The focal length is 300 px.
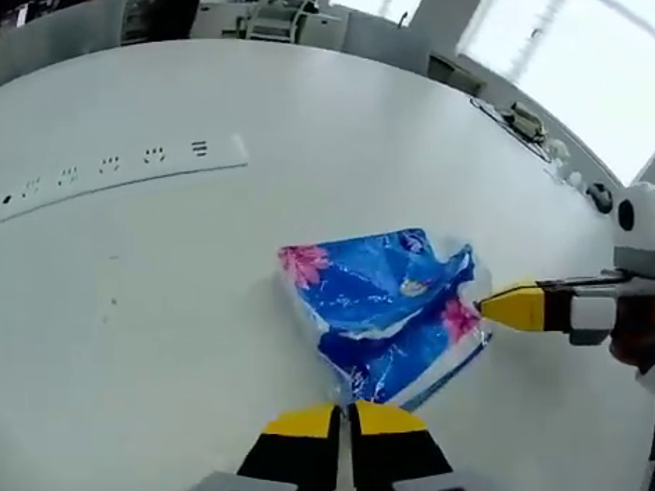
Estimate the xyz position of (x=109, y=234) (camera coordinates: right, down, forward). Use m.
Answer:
(-0.140, -0.011, 0.151)

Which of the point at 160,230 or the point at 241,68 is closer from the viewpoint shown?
the point at 160,230

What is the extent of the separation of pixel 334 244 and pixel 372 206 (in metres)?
0.073

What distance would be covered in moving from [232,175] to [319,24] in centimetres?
311.2

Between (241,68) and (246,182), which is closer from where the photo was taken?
(246,182)

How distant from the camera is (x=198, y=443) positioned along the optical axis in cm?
9.7

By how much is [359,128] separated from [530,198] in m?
0.341

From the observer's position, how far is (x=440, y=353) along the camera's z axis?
160mm

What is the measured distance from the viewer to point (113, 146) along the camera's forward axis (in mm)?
206

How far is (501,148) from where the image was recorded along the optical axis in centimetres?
59.8

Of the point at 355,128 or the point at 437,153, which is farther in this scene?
the point at 437,153

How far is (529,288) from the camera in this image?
0.517 ft

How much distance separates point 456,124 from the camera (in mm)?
563

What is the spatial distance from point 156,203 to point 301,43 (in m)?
3.108

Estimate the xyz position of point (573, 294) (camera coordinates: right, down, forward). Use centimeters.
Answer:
(15.0, 2.6, 13.1)

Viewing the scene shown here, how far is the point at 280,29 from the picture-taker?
2350 millimetres

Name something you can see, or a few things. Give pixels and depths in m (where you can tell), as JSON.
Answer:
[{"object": "long socket strip", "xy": [100, 173]}, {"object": "blue plastic package", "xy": [378, 312], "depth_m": 0.154}, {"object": "white round table", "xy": [100, 333], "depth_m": 0.112}]

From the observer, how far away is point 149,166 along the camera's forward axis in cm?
20.1
